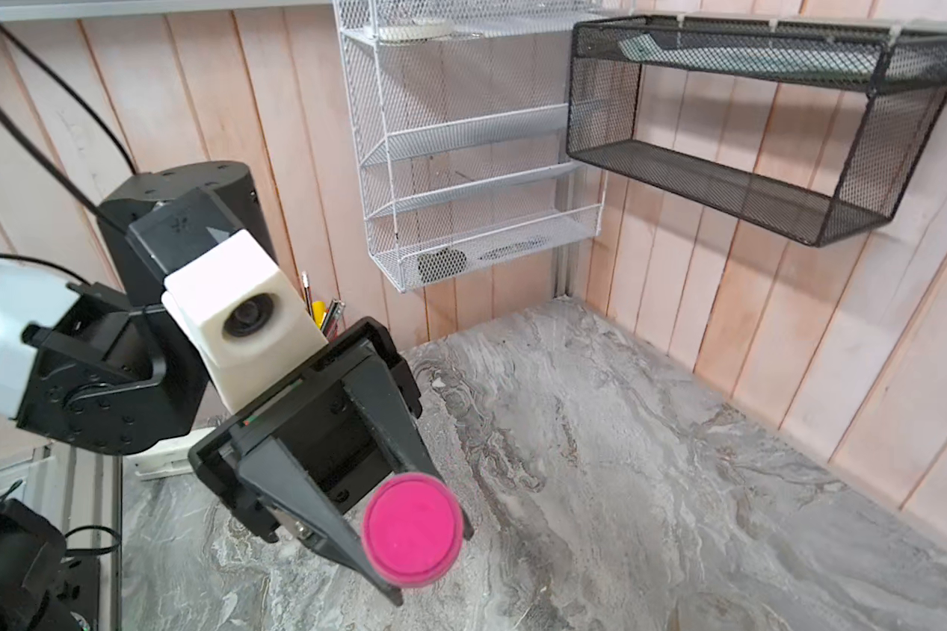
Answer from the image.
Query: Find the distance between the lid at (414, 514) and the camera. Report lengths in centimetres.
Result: about 16.2 cm
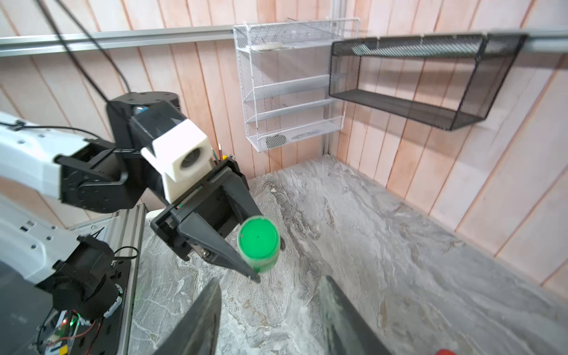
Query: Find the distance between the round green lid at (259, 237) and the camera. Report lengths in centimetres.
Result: about 14.9 cm
